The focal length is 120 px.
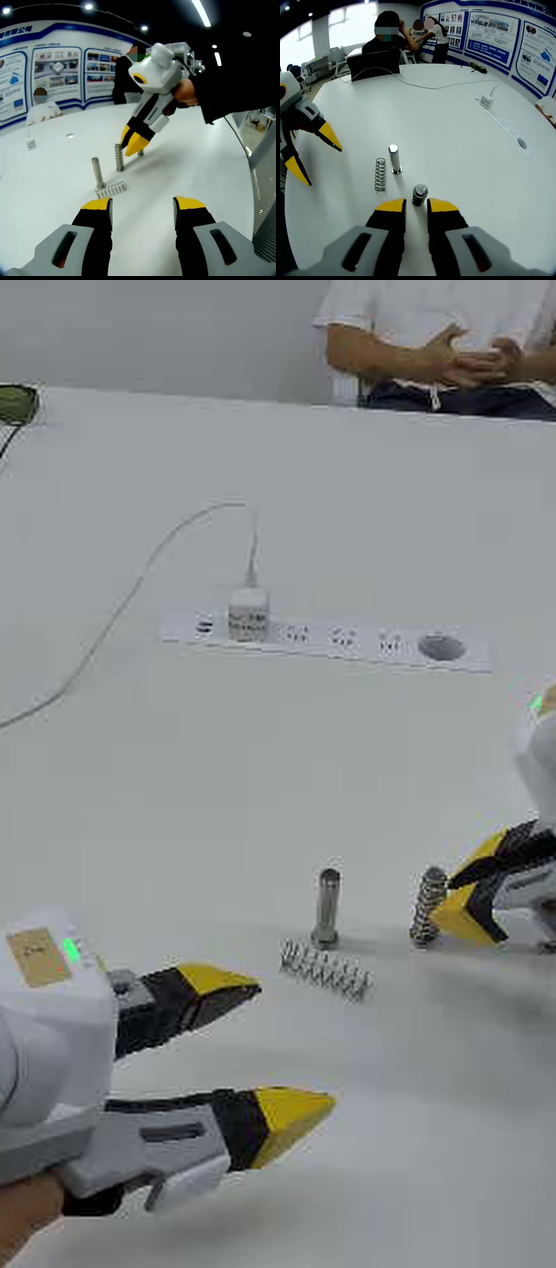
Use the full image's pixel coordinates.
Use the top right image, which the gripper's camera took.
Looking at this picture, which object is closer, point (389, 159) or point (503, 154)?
point (389, 159)

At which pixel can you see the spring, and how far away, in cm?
(380, 173), 17.8 cm

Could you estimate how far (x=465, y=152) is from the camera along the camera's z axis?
0.718 feet

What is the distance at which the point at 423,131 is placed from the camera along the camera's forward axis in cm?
24.9

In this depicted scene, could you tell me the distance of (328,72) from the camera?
276.4cm

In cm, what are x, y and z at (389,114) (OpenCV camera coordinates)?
(-7.0, -5.6, 28.2)

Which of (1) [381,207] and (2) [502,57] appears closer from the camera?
(1) [381,207]

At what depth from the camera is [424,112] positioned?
295mm

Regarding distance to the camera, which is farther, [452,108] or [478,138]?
[452,108]

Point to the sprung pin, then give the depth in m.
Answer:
(420, 194), 0.111 m

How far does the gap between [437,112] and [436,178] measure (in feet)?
0.58

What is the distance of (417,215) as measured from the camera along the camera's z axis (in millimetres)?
140

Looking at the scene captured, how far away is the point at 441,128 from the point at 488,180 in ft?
0.47

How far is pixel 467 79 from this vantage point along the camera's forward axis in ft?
1.72

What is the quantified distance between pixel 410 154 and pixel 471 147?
0.407 feet

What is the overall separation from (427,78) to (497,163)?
422mm

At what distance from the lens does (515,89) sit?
1.38m

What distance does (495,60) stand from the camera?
1.50 metres

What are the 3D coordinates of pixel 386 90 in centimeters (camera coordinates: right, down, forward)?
(-10.6, -15.9, 37.3)
